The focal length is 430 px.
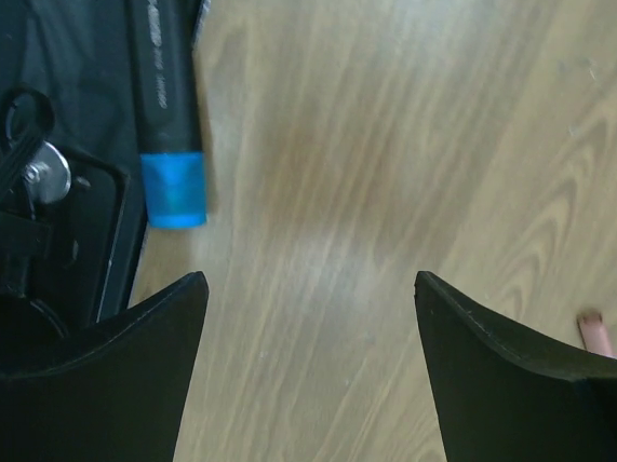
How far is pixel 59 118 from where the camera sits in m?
0.19

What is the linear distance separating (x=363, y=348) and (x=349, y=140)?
0.11 meters

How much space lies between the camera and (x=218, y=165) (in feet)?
0.65

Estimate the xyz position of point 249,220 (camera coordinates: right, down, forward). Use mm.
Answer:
(-29, -5, 207)

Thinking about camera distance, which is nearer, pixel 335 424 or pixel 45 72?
pixel 45 72

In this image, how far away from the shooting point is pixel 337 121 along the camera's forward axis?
0.630 ft

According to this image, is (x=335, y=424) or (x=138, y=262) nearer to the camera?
(x=138, y=262)

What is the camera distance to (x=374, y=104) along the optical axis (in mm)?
190

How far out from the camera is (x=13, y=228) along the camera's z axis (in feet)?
0.67

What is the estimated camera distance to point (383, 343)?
0.747ft

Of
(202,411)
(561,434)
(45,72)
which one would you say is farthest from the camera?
(202,411)

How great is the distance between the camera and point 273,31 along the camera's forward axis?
0.592 ft

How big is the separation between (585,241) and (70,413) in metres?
0.23

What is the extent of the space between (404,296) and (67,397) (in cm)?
17.4

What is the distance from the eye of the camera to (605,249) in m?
0.21

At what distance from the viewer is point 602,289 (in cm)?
21.8

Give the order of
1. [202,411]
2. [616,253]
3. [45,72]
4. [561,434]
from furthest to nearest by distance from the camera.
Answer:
1. [202,411]
2. [616,253]
3. [45,72]
4. [561,434]

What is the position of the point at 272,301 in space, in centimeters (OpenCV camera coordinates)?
(-1.8, 3.6, 22.0)

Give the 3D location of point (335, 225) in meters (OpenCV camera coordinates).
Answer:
(0.013, -0.003, 0.207)

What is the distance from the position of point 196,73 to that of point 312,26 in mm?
55

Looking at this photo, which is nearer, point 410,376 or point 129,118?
point 129,118

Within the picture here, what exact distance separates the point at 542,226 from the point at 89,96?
223 millimetres

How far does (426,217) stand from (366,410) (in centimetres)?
11.7
